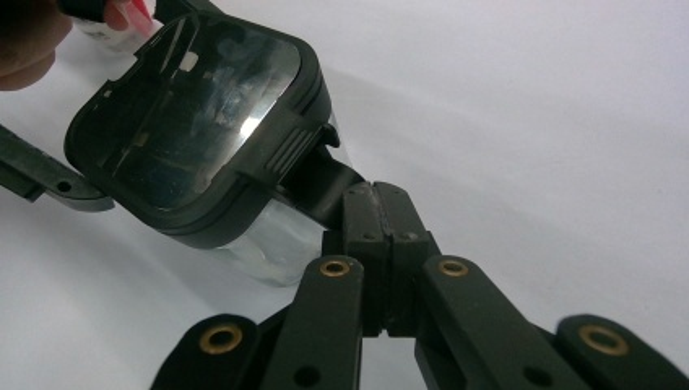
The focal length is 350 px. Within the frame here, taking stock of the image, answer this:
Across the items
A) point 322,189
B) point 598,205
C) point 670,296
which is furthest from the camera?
point 598,205

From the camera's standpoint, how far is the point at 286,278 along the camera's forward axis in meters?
0.16

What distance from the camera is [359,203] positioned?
3.68 inches

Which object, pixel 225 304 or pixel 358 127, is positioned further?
pixel 358 127

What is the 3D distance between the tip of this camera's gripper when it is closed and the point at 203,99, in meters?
0.07

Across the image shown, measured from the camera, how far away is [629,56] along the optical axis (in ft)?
0.60

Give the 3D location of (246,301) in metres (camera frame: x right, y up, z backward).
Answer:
(-0.047, -0.052, -0.170)

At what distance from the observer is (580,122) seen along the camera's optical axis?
17.3 centimetres

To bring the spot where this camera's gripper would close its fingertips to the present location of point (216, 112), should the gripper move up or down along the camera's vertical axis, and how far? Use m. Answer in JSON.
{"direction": "up", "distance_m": 0.033}

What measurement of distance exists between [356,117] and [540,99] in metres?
0.10

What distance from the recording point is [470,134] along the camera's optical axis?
184 millimetres

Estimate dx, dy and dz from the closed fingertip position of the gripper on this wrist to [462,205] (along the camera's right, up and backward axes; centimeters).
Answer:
(4.7, 0.1, -5.5)

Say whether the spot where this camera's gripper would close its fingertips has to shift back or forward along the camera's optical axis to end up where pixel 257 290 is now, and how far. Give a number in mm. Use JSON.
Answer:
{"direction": "forward", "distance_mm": 59}

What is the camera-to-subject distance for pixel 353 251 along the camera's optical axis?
0.08 meters

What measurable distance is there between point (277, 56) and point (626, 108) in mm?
169

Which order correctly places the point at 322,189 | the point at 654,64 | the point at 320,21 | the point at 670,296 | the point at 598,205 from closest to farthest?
the point at 322,189
the point at 670,296
the point at 598,205
the point at 654,64
the point at 320,21

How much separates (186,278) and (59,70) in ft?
0.80

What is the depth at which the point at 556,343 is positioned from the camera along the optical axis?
0.187 feet

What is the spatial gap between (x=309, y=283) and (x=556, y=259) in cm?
12.6

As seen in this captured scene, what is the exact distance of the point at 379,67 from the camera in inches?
8.63

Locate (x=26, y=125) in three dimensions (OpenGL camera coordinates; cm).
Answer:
(-24.5, 5.3, -27.1)

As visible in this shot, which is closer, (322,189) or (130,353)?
(322,189)

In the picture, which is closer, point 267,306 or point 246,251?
point 246,251

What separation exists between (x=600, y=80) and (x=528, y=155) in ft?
0.19

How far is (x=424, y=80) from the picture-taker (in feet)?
0.68

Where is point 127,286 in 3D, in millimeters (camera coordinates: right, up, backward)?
(-116, -50, -189)

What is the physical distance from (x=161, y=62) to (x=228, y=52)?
0.03m
